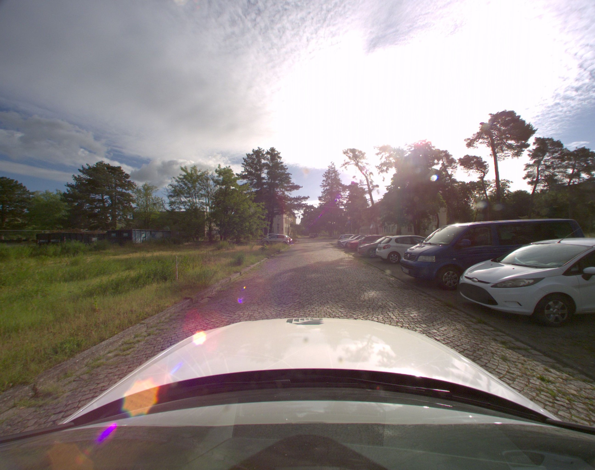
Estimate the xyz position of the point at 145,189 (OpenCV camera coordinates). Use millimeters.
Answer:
(-38214, -10558, 54529)

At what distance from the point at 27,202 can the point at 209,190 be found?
67539mm

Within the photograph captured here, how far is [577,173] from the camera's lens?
4038 centimetres

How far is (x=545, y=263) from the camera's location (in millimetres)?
4384

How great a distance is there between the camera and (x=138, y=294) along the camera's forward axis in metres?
5.28

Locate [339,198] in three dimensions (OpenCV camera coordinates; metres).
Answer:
(12.77, -11.64, 74.85)

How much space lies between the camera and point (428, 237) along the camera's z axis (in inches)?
313

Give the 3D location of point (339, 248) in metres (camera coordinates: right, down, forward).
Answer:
(4.26, 1.60, 24.83)

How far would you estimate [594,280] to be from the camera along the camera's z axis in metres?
3.89

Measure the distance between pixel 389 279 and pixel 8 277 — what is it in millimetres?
12638

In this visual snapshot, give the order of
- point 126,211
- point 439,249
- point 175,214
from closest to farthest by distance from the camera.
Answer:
point 439,249, point 175,214, point 126,211

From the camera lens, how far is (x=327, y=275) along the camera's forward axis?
26.5 feet

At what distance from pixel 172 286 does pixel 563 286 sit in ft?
27.3

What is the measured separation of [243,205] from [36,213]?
61.3 metres

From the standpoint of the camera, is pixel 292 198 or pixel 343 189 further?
pixel 343 189

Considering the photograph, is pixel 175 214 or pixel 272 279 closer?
pixel 272 279

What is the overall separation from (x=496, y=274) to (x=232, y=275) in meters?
7.56

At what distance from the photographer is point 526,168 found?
4996 cm

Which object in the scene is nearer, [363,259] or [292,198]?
[363,259]

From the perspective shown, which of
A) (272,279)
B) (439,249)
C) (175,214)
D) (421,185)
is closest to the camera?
(439,249)

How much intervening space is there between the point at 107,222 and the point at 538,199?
318 ft

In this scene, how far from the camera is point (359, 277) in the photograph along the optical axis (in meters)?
7.91

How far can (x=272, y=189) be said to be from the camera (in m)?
52.5
